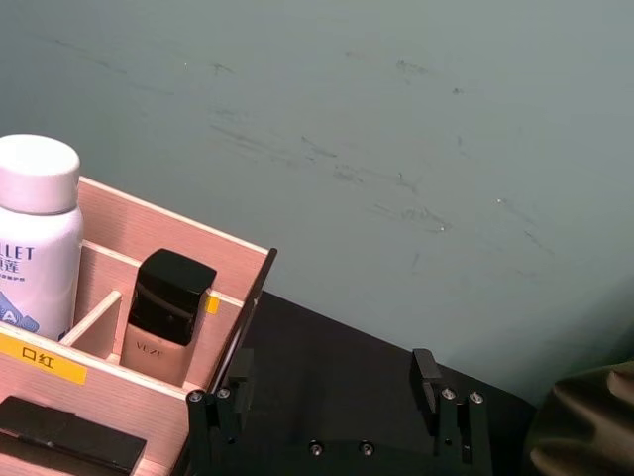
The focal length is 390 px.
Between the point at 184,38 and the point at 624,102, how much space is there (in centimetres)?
42.2

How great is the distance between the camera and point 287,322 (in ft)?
1.438

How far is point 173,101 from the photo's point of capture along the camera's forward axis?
1.357 feet

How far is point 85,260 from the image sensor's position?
0.240 m

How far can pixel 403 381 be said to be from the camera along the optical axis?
0.431 meters

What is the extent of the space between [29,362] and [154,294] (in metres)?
0.069

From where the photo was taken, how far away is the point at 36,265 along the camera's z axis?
0.620 feet

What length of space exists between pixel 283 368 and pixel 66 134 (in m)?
0.363

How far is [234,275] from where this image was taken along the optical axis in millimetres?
294

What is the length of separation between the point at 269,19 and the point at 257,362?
12.83 inches

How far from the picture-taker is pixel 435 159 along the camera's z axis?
1.314 ft

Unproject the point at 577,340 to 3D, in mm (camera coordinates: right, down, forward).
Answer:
(321, 125, 471)

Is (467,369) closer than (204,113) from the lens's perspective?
No

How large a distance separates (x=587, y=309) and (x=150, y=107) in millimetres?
547

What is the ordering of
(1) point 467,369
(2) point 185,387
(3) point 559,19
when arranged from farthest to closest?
(1) point 467,369 → (3) point 559,19 → (2) point 185,387

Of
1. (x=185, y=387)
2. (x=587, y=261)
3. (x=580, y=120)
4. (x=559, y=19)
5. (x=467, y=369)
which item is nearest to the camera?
(x=185, y=387)

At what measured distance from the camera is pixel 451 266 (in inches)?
17.72

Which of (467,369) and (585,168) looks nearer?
(585,168)

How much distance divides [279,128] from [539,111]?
0.832 feet

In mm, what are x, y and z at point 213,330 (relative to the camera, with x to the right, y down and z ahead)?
(-64, 59, 249)

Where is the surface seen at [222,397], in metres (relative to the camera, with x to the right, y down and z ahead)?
(-0.032, 0.055, 0.135)

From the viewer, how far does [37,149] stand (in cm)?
18.2

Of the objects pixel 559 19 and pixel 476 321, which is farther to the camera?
pixel 476 321
